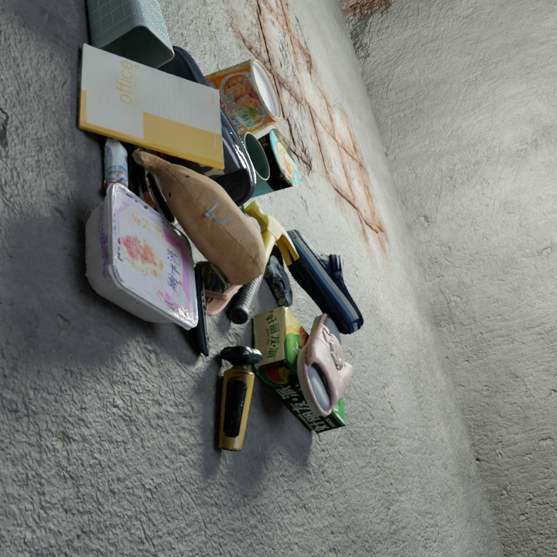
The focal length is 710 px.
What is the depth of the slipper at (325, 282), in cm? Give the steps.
Opposite edges: (287, 232), (363, 322)
True size across the line of sight ≈ 22.2 cm
Apparent size = √((363 − 287)² + (322 − 232)²) = 118 px
Depth = focal length × true size ÷ apparent size = 710 × 22.2 ÷ 118 = 133.6 cm
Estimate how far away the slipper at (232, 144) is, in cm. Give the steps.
Opposite edges: (175, 45), (244, 203)
True size across the line of sight ≈ 25.6 cm
Apparent size = √((244 − 175)² + (203 − 45)²) = 172 px
Depth = focal length × true size ÷ apparent size = 710 × 25.6 ÷ 172 = 105.7 cm
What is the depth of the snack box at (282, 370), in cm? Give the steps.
Opposite edges: (260, 313), (323, 432)
True size across the line of sight ≈ 23.0 cm
Apparent size = √((323 − 260)² + (432 − 313)²) = 135 px
Depth = focal length × true size ÷ apparent size = 710 × 23.0 ÷ 135 = 121.0 cm
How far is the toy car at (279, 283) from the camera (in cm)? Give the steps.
Opposite edges: (268, 260), (290, 305)
True size across the line of sight ≈ 9.3 cm
Apparent size = √((290 − 268)² + (305 − 260)²) = 50 px
Depth = focal length × true size ÷ apparent size = 710 × 9.3 ÷ 50 = 132.1 cm
